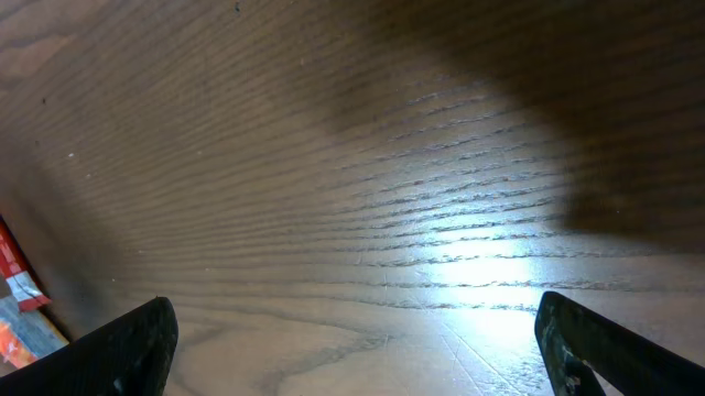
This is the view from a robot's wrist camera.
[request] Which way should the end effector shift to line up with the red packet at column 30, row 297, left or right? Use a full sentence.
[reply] Relative to the end effector, the red packet at column 30, row 297 falls on the left.
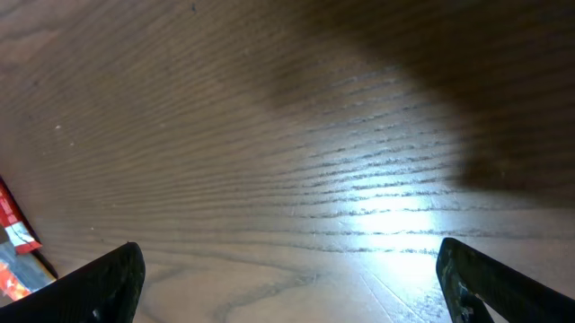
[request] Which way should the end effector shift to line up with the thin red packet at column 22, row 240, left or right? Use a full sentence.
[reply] Relative to the end effector, the thin red packet at column 22, row 240 falls on the left.
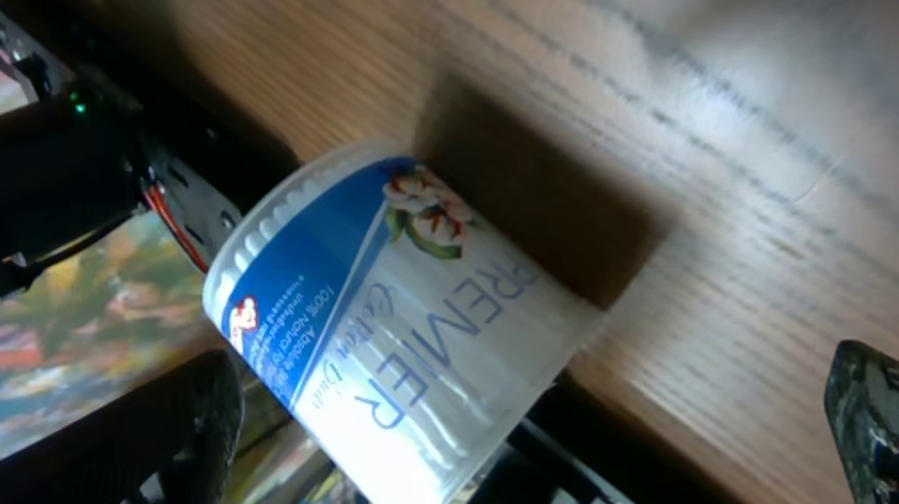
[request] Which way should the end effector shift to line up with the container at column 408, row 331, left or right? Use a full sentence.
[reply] Relative to the end effector, the container at column 408, row 331 falls on the left.
